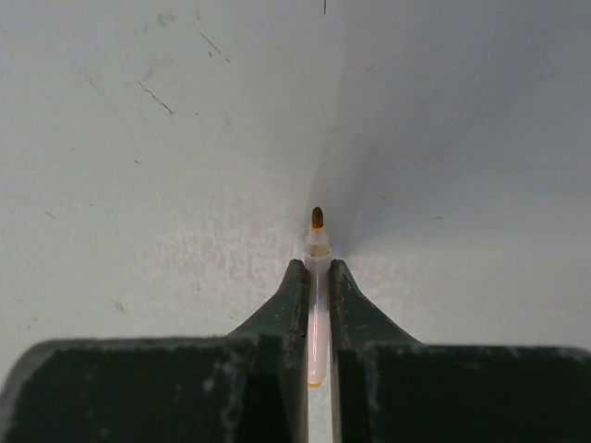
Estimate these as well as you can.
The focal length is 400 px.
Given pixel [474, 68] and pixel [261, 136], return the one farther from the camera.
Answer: pixel [261, 136]
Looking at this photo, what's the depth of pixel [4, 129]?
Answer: approximately 161 mm
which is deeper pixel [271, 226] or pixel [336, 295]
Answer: pixel [271, 226]
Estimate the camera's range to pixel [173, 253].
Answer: approximately 172 mm
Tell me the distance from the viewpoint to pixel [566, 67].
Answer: approximately 107 mm
